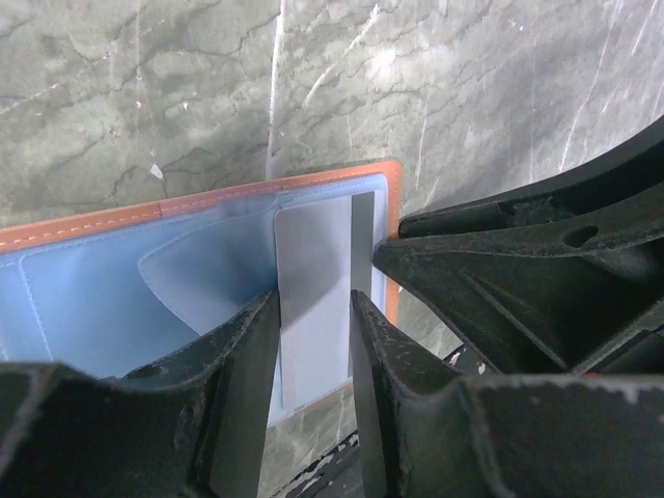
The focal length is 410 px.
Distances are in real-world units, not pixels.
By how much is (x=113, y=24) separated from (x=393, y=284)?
144mm

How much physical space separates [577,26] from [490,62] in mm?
81

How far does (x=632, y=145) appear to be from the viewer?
5.17 inches

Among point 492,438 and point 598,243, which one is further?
point 598,243

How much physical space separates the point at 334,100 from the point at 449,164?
0.08 meters

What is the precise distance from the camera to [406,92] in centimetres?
16.6

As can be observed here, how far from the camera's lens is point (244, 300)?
14.1 centimetres

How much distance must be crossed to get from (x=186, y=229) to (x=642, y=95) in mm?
357

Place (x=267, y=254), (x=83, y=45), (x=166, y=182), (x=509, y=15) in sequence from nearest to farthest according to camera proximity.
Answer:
(x=83, y=45), (x=166, y=182), (x=267, y=254), (x=509, y=15)

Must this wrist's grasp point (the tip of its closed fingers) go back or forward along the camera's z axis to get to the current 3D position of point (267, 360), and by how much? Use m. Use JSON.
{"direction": "back", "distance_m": 0.064}

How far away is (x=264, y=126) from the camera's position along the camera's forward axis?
0.440 ft

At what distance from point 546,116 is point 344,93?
0.15 meters

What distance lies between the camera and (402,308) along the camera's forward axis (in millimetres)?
210

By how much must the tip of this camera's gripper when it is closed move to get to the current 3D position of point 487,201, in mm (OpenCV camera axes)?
(60, -38, 11)

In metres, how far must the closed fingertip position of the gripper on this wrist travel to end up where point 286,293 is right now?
0.02

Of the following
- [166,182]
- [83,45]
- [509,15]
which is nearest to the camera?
[83,45]

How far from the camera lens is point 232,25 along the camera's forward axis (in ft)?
0.39

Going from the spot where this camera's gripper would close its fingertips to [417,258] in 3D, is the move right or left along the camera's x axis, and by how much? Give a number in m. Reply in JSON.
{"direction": "right", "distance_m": 0.032}

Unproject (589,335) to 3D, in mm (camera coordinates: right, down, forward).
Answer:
(79, 25, 122)

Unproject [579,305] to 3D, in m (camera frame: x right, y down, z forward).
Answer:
(0.076, 0.016, 0.123)

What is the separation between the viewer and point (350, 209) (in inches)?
6.29

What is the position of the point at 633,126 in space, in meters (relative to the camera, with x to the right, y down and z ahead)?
(0.239, -0.099, 0.317)

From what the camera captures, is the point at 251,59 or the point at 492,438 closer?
the point at 492,438

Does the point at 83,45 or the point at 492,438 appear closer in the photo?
the point at 492,438

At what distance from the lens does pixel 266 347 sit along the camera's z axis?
0.303 feet

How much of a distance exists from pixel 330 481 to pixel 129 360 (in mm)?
111

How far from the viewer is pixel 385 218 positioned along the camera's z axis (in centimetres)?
17.4
